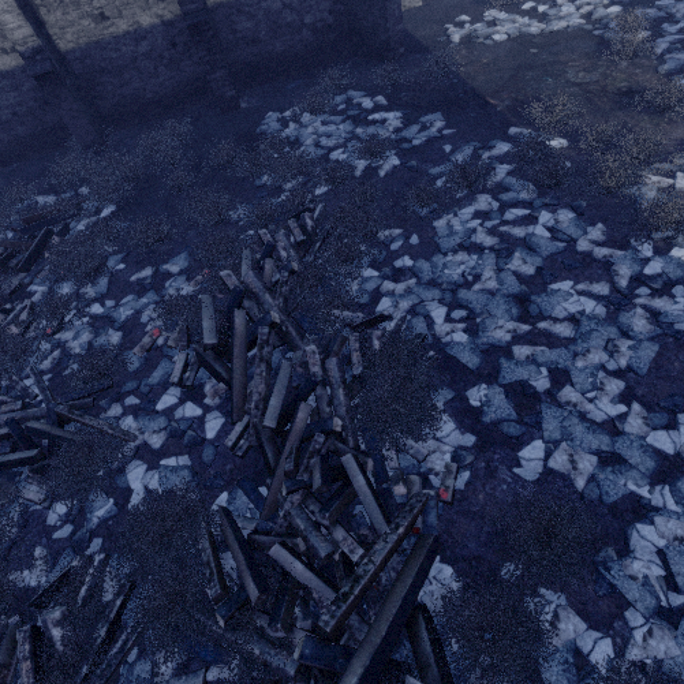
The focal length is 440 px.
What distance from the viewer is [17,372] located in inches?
327

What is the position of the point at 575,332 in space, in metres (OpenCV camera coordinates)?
(3.49, -0.12, 6.53)

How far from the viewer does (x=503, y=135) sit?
10.2 metres

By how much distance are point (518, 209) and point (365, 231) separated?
2.91 metres

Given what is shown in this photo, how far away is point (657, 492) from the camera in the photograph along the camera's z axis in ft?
16.2

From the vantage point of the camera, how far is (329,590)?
4674 mm

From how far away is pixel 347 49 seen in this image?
14.4m

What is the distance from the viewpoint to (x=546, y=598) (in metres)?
4.49

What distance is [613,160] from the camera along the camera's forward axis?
8663 millimetres

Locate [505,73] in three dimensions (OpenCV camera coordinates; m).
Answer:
(4.28, -6.95, 11.97)

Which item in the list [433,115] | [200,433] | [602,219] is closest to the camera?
[200,433]

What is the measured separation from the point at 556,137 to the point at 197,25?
9.55 meters

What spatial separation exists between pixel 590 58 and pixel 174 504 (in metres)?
13.9

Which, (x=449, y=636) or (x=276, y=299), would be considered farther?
(x=276, y=299)

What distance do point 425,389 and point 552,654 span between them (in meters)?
3.42

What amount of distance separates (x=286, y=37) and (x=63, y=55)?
6292 millimetres

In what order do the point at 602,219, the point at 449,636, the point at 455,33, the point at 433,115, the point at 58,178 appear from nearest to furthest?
the point at 449,636 < the point at 602,219 < the point at 433,115 < the point at 58,178 < the point at 455,33

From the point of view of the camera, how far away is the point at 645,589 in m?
4.35

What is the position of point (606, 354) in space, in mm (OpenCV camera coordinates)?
(3775, 200, 6201)

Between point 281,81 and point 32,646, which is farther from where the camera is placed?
point 281,81

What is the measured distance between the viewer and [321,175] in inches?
400

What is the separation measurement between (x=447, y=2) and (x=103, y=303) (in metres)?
15.2

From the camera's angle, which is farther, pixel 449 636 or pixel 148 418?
pixel 148 418
